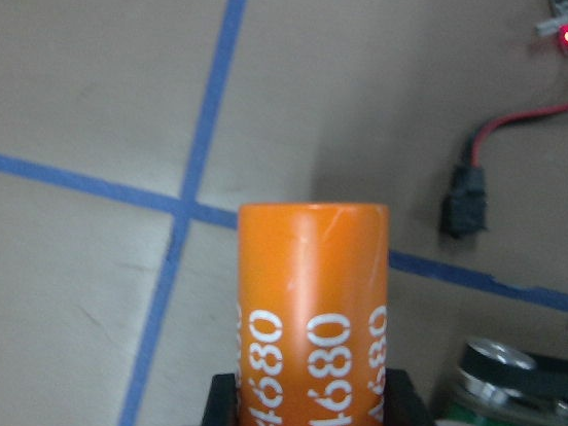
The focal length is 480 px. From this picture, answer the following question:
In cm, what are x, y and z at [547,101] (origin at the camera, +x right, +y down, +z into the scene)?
(14.1, -5.9, 26.0)

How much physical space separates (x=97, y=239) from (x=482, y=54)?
0.23 metres

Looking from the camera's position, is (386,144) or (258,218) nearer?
(258,218)

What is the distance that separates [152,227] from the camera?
10.62 inches

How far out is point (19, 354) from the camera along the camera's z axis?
277 mm

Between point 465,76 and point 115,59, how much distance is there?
7.48 inches

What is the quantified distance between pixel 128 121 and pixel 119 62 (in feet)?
0.11

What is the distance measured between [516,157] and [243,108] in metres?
0.15

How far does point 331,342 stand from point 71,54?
0.733 feet

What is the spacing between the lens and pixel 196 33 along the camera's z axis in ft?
0.86

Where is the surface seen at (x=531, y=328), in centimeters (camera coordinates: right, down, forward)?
(13.9, 6.5, 26.9)

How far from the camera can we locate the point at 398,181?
0.27 m

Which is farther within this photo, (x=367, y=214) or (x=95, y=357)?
(x=95, y=357)

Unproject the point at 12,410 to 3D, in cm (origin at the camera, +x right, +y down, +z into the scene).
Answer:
(-16.4, 11.9, 28.0)

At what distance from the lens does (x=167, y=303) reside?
273 mm

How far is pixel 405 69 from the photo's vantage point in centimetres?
26.1

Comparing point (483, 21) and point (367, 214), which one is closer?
point (367, 214)

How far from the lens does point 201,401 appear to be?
0.28m

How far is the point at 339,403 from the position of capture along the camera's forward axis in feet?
0.43

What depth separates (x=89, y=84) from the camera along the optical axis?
0.868ft

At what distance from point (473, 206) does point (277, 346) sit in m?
0.16
